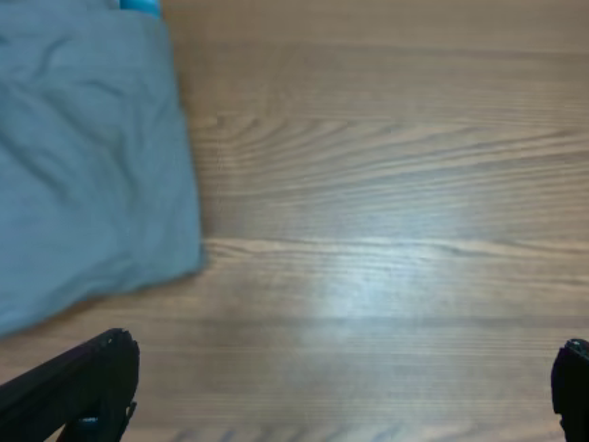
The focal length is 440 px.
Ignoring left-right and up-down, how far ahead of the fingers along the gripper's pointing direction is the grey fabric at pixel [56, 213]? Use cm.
Still 19.9 cm.

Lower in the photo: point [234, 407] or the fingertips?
Point [234, 407] is lower in the photo.

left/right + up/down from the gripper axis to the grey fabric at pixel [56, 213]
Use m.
You'd move 0.205 m to the left and 0.072 m down.

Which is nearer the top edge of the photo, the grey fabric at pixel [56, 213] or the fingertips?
The grey fabric at pixel [56, 213] is closer to the top edge than the fingertips.

